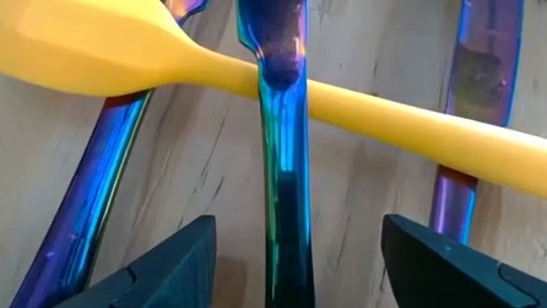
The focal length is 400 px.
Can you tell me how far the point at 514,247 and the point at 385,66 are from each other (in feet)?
0.239

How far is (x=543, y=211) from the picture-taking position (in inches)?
5.13

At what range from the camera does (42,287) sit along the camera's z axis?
0.325 ft

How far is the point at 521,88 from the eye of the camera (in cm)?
14.3

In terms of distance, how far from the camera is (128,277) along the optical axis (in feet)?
0.220

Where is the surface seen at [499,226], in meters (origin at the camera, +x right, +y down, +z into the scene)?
(0.073, 0.023, 0.128)

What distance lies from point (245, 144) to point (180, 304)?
0.067 meters

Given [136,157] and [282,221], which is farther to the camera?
[136,157]

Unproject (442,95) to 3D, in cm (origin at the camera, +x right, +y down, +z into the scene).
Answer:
(5.9, -2.1, 14.1)

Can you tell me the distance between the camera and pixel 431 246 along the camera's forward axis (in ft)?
0.272

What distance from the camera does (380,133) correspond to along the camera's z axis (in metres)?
0.112

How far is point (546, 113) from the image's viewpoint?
5.55 inches

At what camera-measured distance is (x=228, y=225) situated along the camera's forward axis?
12.4 cm

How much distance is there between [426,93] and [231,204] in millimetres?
78

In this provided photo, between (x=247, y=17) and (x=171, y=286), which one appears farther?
(x=247, y=17)

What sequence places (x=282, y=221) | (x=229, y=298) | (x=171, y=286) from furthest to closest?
(x=229, y=298) > (x=282, y=221) > (x=171, y=286)

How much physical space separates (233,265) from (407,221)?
53 millimetres
